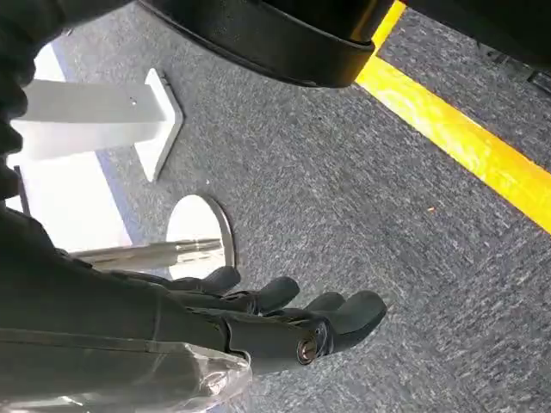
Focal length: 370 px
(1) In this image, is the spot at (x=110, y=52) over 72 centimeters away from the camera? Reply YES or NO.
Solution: YES
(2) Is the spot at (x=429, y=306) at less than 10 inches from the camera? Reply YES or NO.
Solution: NO
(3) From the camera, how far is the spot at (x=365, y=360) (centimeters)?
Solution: about 69.1 centimeters
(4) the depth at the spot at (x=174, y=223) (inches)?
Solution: about 43.6 inches
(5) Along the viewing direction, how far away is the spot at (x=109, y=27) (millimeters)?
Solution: about 1386 millimeters
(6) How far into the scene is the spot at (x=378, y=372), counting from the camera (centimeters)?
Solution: about 67.3 centimeters
